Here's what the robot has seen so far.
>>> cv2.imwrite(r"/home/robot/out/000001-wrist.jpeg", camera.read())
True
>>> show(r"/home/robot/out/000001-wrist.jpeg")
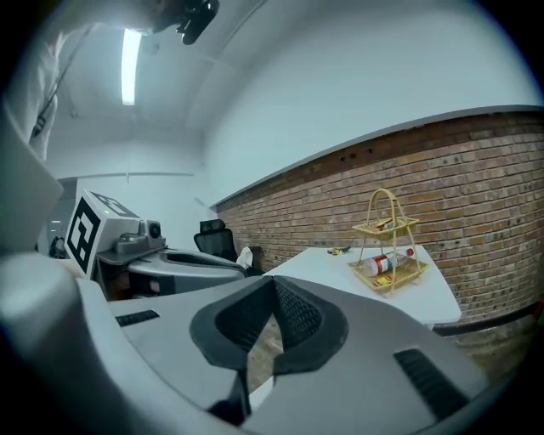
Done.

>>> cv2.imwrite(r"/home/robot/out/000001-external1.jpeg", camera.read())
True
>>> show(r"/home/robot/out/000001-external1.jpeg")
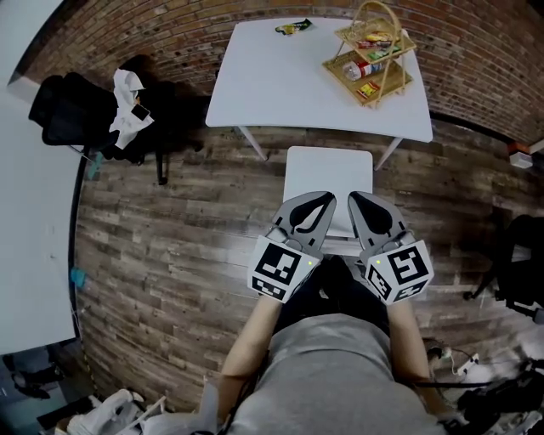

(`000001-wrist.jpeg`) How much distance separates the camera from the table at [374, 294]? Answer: 319 mm or so.
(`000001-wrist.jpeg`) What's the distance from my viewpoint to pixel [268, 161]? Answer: Depth: 1087 mm.
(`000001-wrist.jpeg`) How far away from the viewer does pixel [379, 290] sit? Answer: Approximately 294 mm.
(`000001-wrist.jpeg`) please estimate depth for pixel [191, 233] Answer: Estimated at 2085 mm.
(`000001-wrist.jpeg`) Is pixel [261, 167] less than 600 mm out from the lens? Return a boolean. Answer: false
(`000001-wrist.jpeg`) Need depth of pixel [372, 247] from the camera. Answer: Around 699 mm.
